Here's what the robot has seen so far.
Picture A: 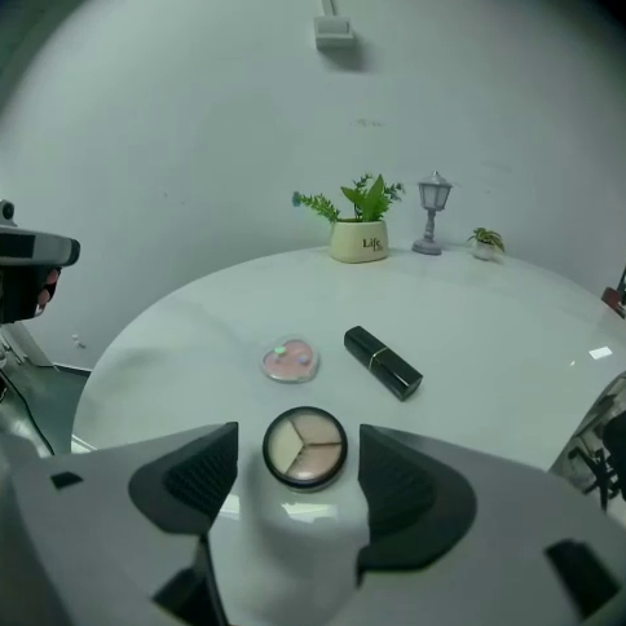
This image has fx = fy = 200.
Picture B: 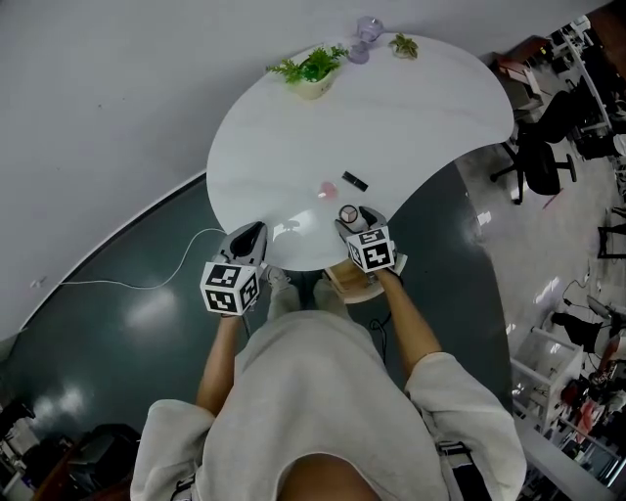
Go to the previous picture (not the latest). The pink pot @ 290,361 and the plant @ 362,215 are 34cm apart.
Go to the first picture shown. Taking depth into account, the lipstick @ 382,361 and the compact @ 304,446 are 9cm apart.
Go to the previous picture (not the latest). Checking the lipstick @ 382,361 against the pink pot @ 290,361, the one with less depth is the lipstick.
